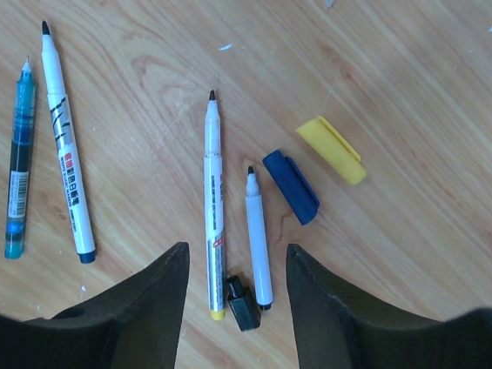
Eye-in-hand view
- Passing an item from the spot of the dark blue pen cap at pixel (x=300, y=197) to the spot of the white pen at pixel (x=69, y=158), which image direction does it move: left or right?
- left
- Which direction, right or left as seen by the camera, moves the white pen at pixel (x=69, y=158) horizontally farther from the dark blue pen cap at pixel (x=300, y=197)?
- left
- To help a person at the camera spot the yellow pen cap at pixel (x=322, y=137), should I tell them it's left or right of the teal pen at pixel (x=24, y=106)?
- right
- If the teal pen at pixel (x=24, y=106) is to end up where the yellow pen cap at pixel (x=322, y=137) is now, must it go left or right in the camera view?
- right
